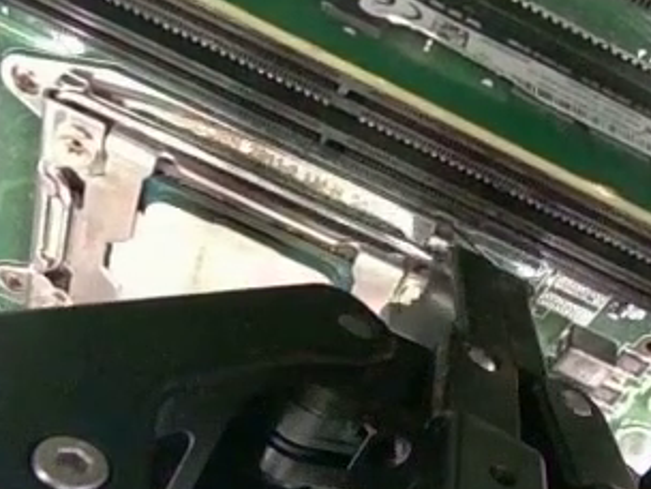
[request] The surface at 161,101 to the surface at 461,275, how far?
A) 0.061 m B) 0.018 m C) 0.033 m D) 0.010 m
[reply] A
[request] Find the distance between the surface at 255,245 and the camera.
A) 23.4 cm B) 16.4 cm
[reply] B
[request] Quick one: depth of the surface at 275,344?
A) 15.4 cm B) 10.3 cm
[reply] B
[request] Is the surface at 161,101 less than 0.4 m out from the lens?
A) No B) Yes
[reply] B
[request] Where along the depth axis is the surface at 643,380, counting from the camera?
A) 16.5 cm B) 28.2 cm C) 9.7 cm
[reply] A
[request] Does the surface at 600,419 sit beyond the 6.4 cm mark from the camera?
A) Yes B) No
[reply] A
